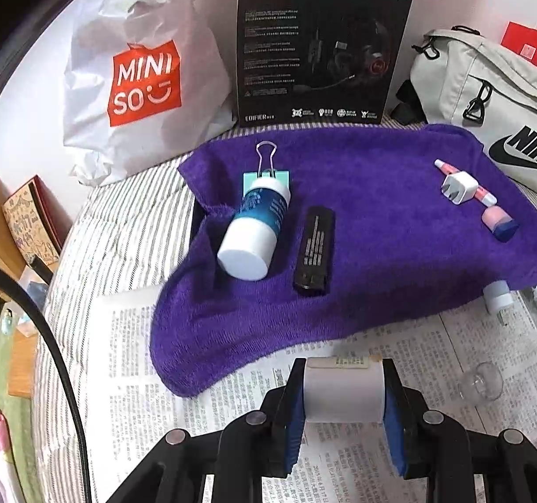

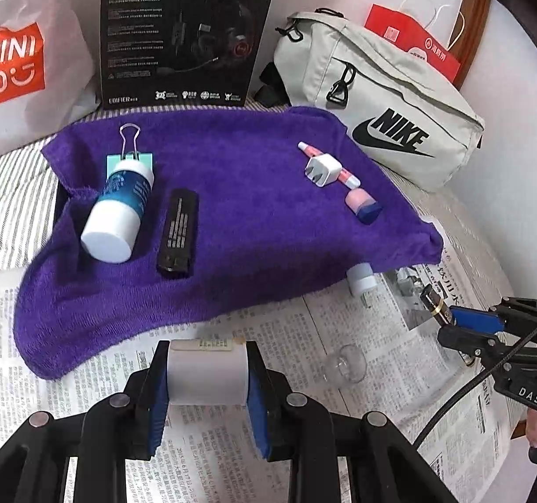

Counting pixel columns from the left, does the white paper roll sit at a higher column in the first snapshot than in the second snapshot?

yes

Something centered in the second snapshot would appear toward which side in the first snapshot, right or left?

right

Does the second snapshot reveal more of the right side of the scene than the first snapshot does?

yes

